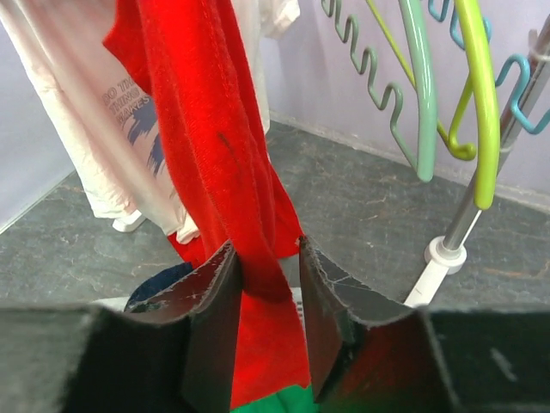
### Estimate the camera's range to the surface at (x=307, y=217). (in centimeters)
about 62.2 cm

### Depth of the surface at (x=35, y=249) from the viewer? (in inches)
about 24.4 in

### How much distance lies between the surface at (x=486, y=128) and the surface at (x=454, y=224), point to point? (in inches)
about 12.6 in

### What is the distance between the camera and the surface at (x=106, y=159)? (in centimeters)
about 43.9 cm

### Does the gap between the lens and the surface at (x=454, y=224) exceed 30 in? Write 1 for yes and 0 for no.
0

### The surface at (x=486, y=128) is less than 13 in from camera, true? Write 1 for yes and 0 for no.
1

